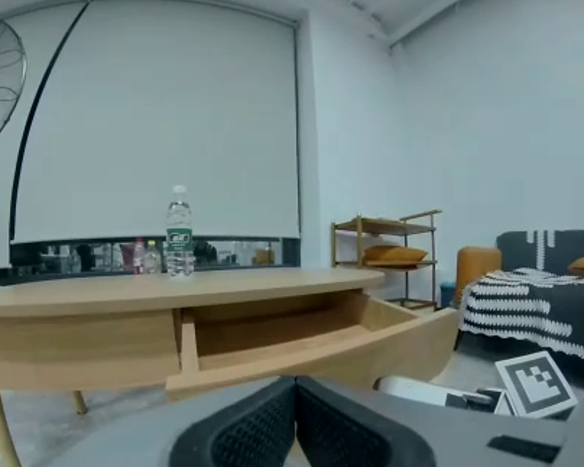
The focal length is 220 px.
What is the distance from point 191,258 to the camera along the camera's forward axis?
52.8 cm

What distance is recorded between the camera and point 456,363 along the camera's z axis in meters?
0.774

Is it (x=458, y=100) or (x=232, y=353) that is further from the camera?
(x=458, y=100)

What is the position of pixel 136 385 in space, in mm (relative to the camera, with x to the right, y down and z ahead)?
(-232, 213, 232)

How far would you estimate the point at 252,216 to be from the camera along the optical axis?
134.9 centimetres

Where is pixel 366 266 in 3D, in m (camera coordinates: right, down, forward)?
(0.385, 0.165, 1.083)

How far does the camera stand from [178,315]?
287 mm

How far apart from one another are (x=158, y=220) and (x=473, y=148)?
2.233 meters

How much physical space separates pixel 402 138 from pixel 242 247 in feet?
5.461

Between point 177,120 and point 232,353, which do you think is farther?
point 177,120

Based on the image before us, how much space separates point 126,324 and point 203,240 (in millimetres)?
1159

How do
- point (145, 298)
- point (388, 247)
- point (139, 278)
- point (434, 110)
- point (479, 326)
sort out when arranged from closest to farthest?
point (145, 298) → point (139, 278) → point (479, 326) → point (388, 247) → point (434, 110)

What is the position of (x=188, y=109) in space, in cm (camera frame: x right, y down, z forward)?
(-63.0, -78.8, 123.6)

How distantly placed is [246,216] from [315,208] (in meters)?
0.427

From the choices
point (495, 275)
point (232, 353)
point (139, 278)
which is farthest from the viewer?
point (495, 275)

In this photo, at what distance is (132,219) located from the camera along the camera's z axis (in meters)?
1.042

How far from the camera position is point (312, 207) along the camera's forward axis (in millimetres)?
1385

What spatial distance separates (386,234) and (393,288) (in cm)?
40.7

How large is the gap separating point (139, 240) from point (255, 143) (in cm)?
91.2

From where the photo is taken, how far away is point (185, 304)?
254 millimetres

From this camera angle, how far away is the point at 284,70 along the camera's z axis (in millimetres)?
1583

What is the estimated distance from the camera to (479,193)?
53.87 inches

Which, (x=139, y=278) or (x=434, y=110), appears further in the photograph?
(x=434, y=110)
